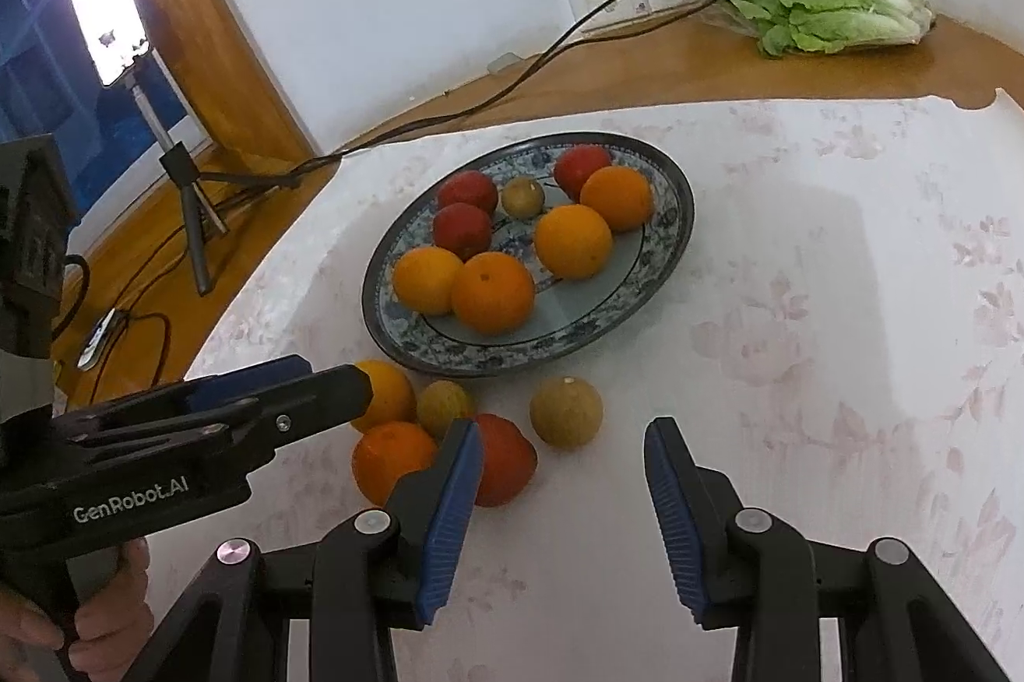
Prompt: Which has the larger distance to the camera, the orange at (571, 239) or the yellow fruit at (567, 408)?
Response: orange

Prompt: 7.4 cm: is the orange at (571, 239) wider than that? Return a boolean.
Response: false

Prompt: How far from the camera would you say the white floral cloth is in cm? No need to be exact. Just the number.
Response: 16

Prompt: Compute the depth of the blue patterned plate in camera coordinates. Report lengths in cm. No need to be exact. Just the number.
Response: 21

